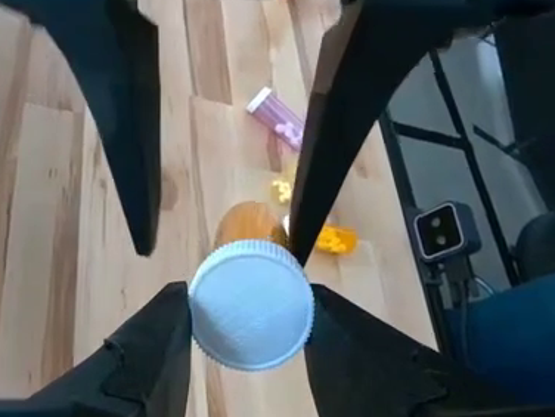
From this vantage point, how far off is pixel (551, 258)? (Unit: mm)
1153 mm
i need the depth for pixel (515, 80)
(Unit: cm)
257.3 cm
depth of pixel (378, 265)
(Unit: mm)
455 mm
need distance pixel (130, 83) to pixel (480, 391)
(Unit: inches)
3.8 in
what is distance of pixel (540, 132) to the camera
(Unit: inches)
93.0 in
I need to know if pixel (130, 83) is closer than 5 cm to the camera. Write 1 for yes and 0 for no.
0
